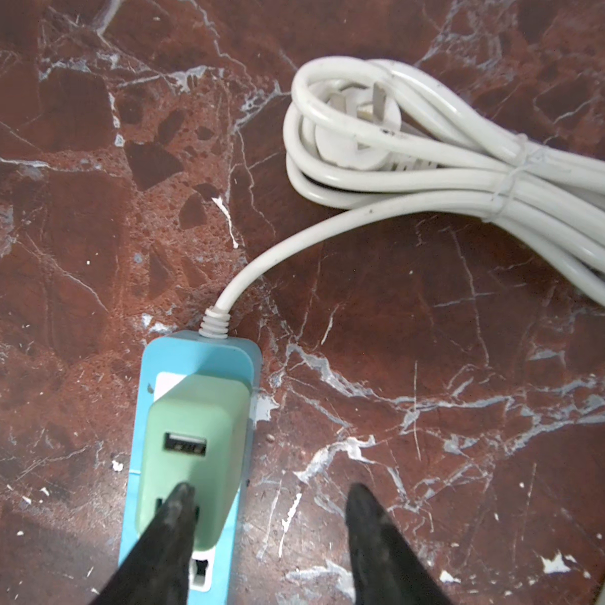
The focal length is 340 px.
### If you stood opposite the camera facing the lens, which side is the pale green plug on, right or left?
right

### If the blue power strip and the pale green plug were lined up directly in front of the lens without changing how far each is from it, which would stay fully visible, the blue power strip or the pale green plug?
the pale green plug

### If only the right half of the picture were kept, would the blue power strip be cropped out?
yes

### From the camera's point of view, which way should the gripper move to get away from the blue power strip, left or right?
right

